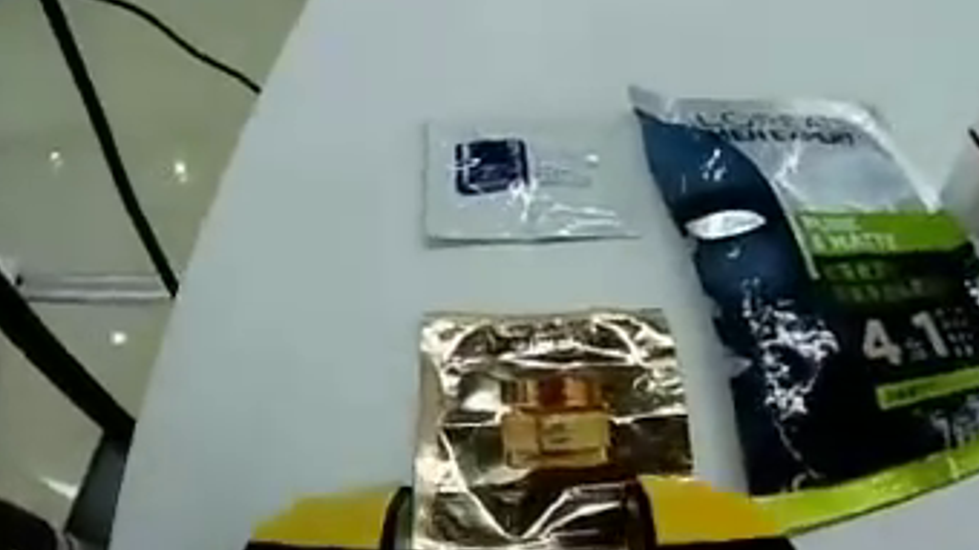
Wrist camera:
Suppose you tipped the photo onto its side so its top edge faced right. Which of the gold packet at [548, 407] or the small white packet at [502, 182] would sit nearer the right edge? The small white packet
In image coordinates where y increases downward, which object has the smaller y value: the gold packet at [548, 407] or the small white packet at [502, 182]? The small white packet
